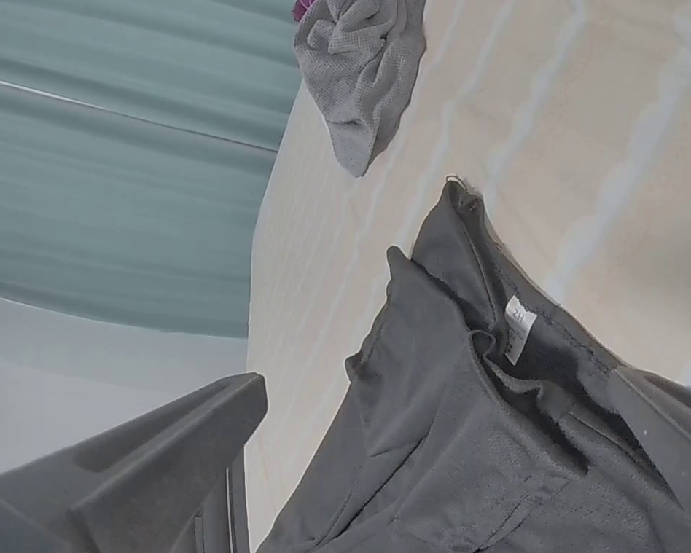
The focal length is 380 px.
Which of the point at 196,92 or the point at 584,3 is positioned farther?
the point at 196,92

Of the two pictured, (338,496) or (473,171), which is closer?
(473,171)

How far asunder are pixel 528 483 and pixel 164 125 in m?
1.888

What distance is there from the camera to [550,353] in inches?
6.18

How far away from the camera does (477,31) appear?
23.5cm

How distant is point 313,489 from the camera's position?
453 mm

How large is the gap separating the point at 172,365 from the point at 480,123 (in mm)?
2829

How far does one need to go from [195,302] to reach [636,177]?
8.795 ft

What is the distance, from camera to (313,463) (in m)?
0.468

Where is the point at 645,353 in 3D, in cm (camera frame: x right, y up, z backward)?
(11.1, -3.5, -11.6)

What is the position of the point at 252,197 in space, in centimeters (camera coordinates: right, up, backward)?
(-49.2, 39.3, -195.8)

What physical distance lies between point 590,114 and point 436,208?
118mm

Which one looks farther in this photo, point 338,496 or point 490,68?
point 338,496

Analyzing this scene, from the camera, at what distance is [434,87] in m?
0.289

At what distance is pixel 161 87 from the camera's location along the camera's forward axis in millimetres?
1475

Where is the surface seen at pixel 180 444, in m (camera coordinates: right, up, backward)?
(-0.032, -0.032, -0.071)

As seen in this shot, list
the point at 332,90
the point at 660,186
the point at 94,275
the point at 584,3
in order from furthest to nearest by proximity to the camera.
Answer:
the point at 94,275, the point at 332,90, the point at 584,3, the point at 660,186

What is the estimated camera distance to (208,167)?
1.801 m

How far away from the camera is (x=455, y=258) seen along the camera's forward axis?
0.223 metres

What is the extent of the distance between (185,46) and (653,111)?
1.718 meters

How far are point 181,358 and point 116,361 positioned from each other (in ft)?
1.457

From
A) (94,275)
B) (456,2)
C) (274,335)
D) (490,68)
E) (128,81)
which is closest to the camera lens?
(490,68)

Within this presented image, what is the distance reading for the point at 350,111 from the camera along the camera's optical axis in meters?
0.349
